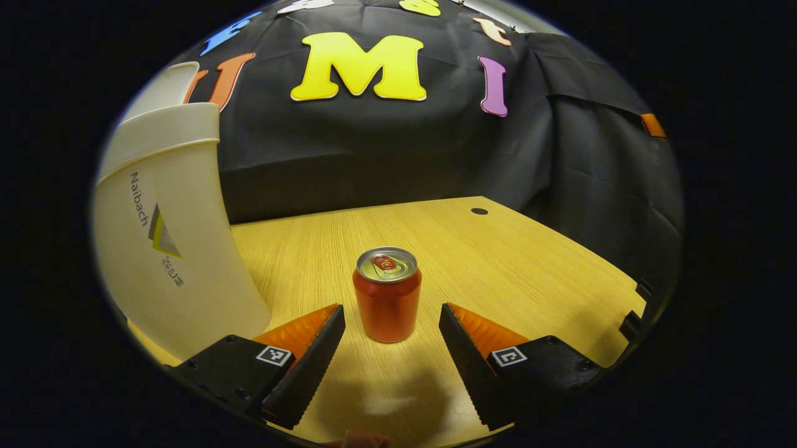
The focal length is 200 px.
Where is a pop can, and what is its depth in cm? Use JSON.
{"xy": [386, 294], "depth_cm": 14.9}
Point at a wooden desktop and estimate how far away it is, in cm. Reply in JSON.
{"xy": [498, 261], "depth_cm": 32.9}
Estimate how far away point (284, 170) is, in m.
0.41
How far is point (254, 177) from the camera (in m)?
0.39
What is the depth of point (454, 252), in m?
0.36
